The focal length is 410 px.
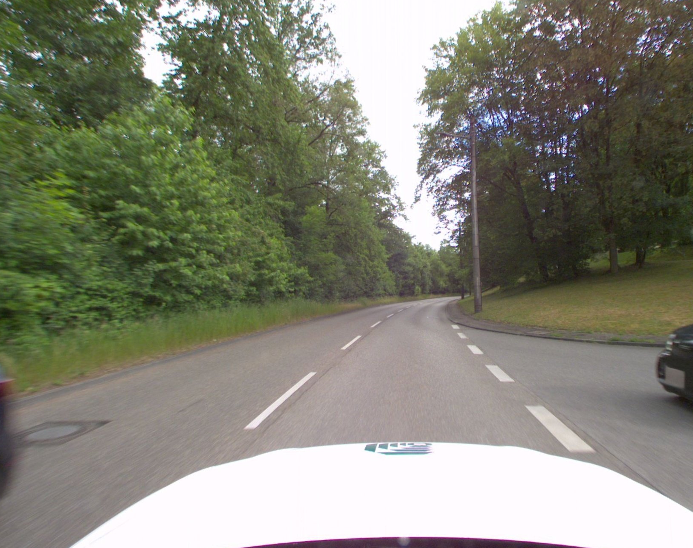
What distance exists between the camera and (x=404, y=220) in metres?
64.3

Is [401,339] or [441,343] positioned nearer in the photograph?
[441,343]

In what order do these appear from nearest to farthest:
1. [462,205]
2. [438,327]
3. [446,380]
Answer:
[446,380], [438,327], [462,205]

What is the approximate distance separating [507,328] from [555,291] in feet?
30.5

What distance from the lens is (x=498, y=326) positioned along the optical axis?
14.8 meters

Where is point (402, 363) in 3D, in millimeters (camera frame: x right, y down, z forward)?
(1155, 1822, 8420)

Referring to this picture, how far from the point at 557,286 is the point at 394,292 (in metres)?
33.3

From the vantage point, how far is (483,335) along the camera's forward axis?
43.0ft

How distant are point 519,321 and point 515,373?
333 inches

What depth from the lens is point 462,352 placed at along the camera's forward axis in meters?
9.67

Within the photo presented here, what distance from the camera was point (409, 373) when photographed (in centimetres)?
738

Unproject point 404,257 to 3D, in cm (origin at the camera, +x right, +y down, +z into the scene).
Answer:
(886, -254, 6236)

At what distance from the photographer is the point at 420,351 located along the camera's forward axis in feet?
33.6

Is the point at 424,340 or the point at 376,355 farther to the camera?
the point at 424,340

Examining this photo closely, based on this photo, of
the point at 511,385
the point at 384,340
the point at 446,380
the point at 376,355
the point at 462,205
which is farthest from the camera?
the point at 462,205

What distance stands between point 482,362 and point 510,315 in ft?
28.8

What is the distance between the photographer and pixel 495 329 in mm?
14194

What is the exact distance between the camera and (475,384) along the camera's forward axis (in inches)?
252

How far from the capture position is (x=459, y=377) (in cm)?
696

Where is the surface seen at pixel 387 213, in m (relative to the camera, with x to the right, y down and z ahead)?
(6.10, -8.85, 61.11)

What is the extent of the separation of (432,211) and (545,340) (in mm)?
16340

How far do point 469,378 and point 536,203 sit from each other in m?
27.7

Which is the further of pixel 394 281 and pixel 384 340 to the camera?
pixel 394 281
